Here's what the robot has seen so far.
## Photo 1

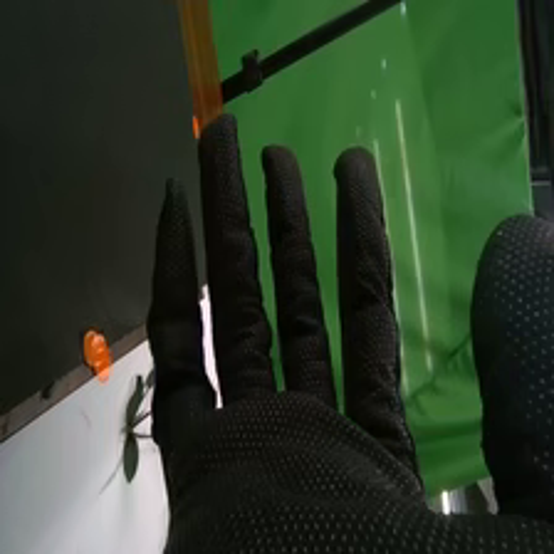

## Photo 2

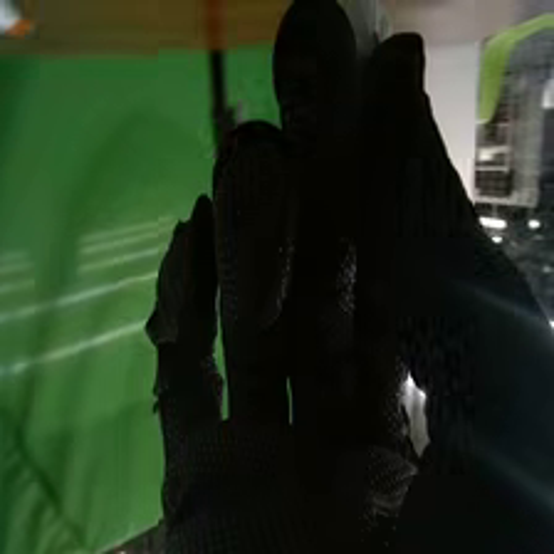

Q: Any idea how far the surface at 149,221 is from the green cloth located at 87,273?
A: 9.7 inches
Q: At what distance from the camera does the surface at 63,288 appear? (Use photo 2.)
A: 40.1 inches
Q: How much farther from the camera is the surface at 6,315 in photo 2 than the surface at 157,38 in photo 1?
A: 25.4 inches
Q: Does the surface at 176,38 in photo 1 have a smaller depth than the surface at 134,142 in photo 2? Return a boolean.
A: True
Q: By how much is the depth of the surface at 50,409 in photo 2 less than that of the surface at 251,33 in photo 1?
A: 8.1 inches
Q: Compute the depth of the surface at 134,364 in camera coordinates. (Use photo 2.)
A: 45.8 inches
